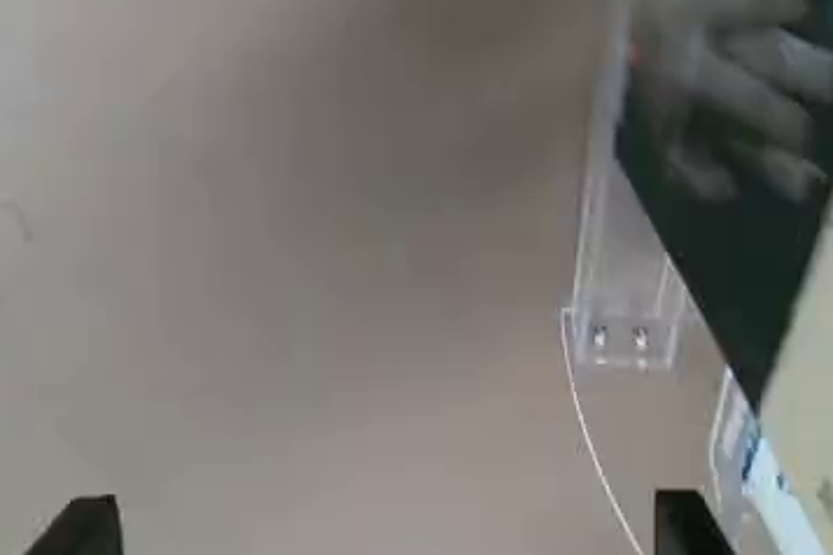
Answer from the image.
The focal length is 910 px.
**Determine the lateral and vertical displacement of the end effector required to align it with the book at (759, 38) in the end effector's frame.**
right by 9.4 centimeters; up by 8.3 centimeters

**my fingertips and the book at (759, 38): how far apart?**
approximately 16.2 centimeters

